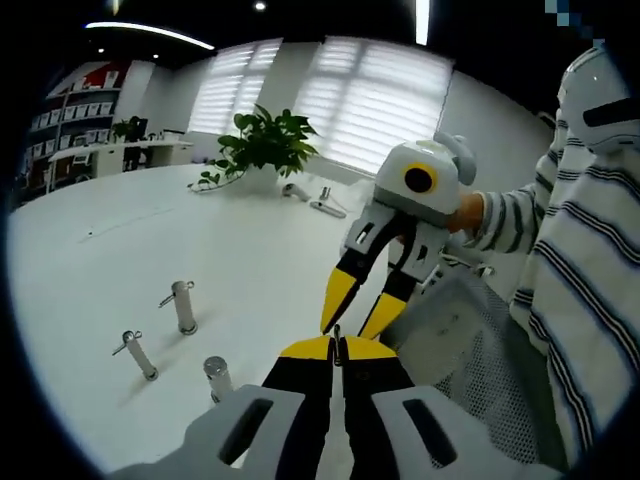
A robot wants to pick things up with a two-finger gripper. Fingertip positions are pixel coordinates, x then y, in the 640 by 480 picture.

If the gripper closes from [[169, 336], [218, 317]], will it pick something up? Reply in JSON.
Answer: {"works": false, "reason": "misses"}

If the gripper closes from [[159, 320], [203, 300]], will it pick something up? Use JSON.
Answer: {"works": true}

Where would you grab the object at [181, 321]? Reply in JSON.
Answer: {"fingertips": [[157, 315], [203, 302]]}

